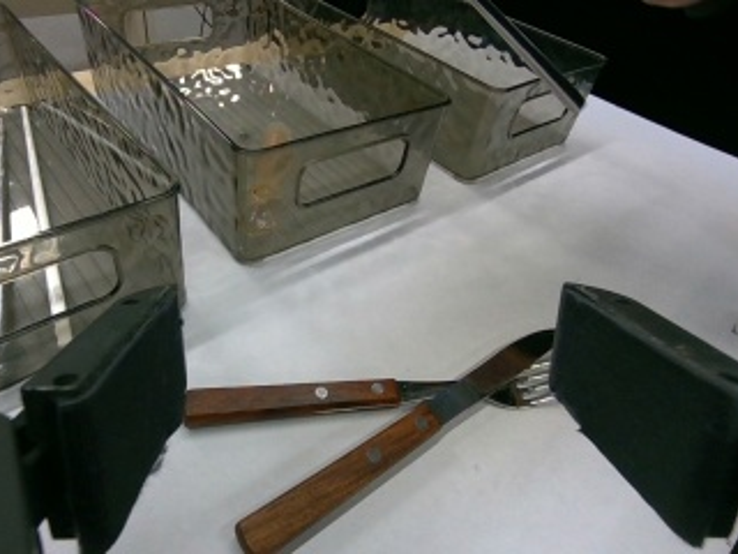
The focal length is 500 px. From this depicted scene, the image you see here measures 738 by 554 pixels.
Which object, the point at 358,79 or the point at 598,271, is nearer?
the point at 598,271

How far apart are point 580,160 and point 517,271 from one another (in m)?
0.186

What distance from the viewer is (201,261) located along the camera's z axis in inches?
11.30

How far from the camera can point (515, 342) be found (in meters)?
0.281

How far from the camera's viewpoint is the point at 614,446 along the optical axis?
86 millimetres

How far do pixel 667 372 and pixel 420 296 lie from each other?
224 millimetres

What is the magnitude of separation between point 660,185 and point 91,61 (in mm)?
484

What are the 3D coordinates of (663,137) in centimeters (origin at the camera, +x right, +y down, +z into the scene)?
(29.2, -13.9, 52.2)

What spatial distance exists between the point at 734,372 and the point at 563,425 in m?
0.195

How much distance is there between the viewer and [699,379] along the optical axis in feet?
0.230

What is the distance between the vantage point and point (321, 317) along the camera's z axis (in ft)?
0.894

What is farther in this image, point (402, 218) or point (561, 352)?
point (402, 218)

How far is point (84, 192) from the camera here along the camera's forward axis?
0.307 m

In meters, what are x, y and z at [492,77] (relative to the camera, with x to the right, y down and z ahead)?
(0.122, -0.199, 0.509)

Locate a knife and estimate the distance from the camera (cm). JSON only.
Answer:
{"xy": [349, 469], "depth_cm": 20.3}

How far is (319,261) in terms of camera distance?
0.305m

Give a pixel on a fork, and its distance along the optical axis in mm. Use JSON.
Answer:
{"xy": [303, 400], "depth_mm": 223}

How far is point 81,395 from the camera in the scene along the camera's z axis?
0.060m

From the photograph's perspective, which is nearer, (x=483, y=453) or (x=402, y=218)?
(x=483, y=453)
